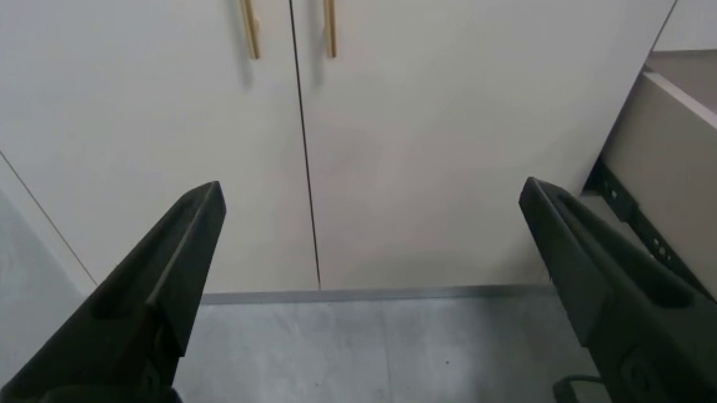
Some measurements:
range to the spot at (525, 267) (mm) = 755
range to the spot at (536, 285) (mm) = 870
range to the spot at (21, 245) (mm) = 586
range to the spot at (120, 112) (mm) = 489
